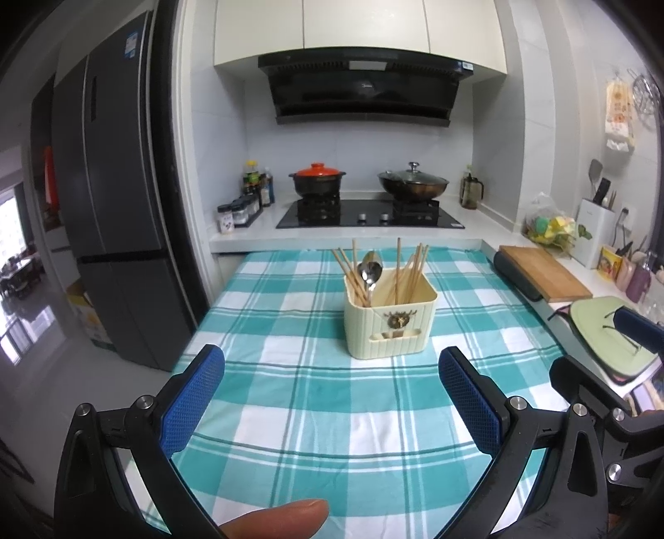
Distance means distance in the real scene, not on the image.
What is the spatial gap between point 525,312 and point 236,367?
2.310ft

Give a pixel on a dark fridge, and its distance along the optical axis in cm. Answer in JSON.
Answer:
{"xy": [112, 216], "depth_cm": 77.1}

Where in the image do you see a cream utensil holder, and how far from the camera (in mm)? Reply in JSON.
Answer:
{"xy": [390, 321], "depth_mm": 413}

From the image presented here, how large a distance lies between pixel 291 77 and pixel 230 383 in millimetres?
1150

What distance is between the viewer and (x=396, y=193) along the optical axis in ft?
3.29

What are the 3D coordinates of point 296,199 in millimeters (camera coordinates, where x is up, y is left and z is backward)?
(402, 181, -1329)

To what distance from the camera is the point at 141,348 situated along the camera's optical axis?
113.6cm

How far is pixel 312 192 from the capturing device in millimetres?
1019

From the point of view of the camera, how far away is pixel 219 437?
310 millimetres

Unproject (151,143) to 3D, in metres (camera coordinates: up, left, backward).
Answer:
(0.444, 0.603, -0.628)

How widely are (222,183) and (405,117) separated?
908mm

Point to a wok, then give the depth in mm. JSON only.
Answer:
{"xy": [413, 187], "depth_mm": 925}

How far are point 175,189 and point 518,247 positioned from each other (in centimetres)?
116.6

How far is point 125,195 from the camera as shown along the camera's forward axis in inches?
28.69

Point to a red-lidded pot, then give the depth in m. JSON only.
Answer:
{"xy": [318, 180], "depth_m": 0.984}

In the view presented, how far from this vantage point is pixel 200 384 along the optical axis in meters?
0.09

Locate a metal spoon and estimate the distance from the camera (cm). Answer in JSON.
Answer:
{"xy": [370, 272], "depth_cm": 47.9}

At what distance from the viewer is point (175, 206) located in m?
0.74

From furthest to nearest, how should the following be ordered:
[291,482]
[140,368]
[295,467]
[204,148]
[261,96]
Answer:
[140,368] > [261,96] > [204,148] > [295,467] > [291,482]

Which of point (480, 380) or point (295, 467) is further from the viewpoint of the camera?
point (295, 467)

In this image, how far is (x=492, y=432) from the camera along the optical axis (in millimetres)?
58

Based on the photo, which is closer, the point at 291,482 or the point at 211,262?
the point at 291,482

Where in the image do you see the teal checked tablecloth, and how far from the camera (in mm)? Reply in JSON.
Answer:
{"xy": [316, 398], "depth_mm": 385}
